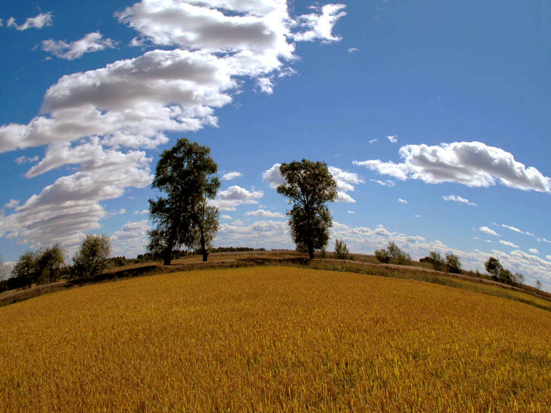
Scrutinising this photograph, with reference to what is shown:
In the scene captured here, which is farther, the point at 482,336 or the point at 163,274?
the point at 163,274

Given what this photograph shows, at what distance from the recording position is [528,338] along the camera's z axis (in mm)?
7820

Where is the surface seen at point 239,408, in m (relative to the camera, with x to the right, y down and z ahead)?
(-0.54, 3.05, 4.33)

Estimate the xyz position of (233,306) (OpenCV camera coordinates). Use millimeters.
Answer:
(-1675, 3964, 11398)

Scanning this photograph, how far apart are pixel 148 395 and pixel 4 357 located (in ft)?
23.4

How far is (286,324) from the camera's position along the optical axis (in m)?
8.29

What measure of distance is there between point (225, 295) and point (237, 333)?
6587 millimetres

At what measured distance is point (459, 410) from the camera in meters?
4.09

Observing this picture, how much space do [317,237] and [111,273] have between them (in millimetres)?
29170

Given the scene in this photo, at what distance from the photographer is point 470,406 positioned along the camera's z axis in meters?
4.16

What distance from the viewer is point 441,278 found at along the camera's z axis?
3009cm

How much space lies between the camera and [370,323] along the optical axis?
27.4 ft

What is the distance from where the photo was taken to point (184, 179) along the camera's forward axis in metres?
38.9

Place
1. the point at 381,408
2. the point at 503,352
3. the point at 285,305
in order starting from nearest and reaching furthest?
the point at 381,408
the point at 503,352
the point at 285,305

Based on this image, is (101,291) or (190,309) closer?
(190,309)

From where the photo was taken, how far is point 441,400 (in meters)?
4.24

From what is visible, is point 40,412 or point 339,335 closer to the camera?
point 40,412

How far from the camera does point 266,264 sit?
34500 millimetres

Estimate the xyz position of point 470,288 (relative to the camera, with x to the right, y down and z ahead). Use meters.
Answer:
(17.72, 7.47, 26.09)

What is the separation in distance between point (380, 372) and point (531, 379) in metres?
2.72

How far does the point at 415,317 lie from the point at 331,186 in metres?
38.9

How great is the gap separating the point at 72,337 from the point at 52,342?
611 millimetres

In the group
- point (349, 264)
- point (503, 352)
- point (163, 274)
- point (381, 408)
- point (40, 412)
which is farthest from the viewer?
point (349, 264)
